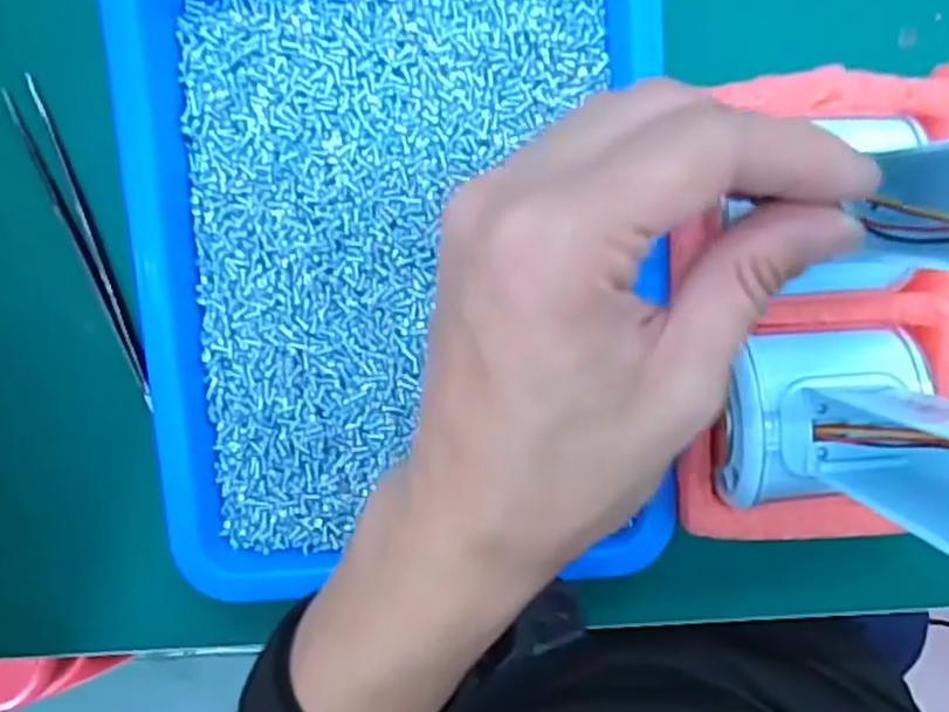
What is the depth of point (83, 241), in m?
0.274
